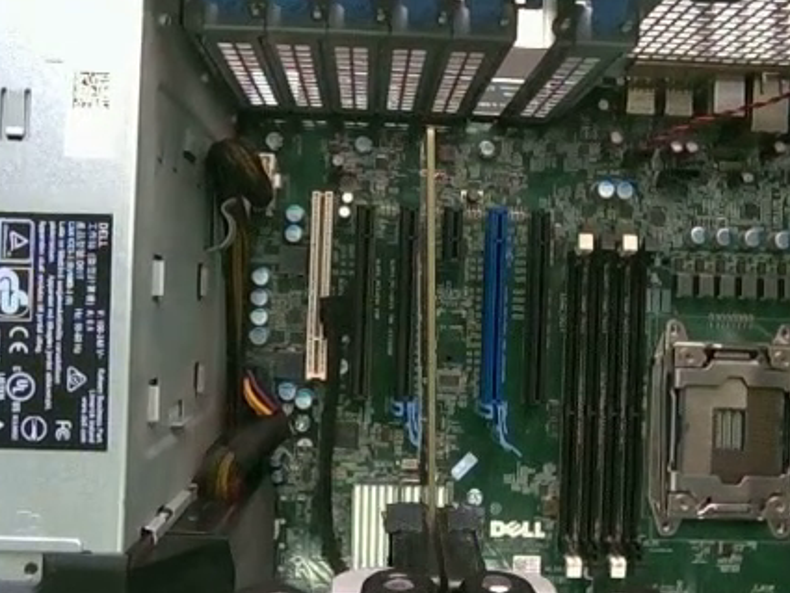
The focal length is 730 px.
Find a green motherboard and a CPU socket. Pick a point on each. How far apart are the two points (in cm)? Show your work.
Green motherboard: at (621, 229), depth ≈ 35.1 cm
CPU socket: at (729, 402), depth ≈ 34.9 cm
Gap across the image ≈ 9.7 cm
Depth gap = 35.1 - 34.9 = 0.2 cm
Straight-line distance = sqrt(gap across the image^2 + depth gap^2) = sqrt(9.7^2 + 0.2^2) = 9.7 cm
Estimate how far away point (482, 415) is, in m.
0.346
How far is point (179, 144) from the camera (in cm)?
24.7
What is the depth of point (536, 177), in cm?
35.1
